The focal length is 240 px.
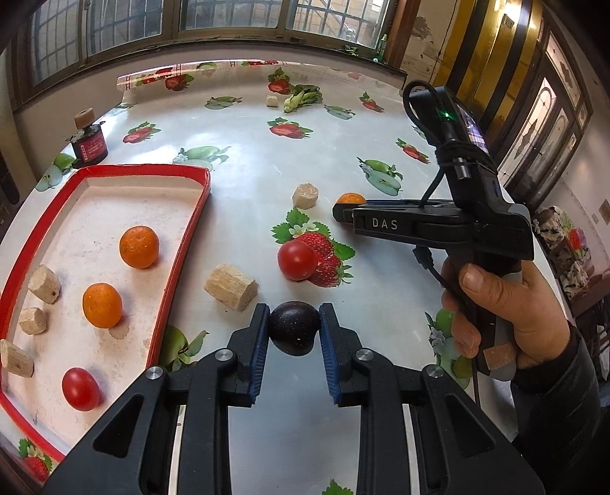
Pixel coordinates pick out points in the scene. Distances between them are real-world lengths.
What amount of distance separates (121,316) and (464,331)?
0.851 ft

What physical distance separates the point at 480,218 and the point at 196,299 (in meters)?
0.201

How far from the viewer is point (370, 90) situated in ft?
1.822

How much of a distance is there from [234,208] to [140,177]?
127 mm

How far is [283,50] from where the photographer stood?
91.4cm

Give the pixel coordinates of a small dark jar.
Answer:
[90, 144]

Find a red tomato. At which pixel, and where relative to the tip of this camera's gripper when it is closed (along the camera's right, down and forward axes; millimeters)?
(297, 260), offset (4, -27, 51)

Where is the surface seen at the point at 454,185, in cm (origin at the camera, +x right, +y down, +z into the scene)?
(9.3, -3.7, 10.8)

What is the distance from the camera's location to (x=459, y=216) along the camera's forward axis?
103 millimetres

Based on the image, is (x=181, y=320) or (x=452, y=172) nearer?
(x=452, y=172)

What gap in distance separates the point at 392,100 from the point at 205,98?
1.819 ft

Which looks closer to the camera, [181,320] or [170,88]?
[181,320]

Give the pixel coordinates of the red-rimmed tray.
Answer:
(172, 267)

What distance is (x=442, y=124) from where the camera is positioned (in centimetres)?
10.4

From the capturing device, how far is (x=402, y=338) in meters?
0.178

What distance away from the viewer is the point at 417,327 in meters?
0.186

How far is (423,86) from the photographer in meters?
0.104

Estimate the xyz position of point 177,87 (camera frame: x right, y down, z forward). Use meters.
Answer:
(-0.288, -0.406, 0.429)

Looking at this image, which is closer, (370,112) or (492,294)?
(492,294)

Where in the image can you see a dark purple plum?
(294, 332)

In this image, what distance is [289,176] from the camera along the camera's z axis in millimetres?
282
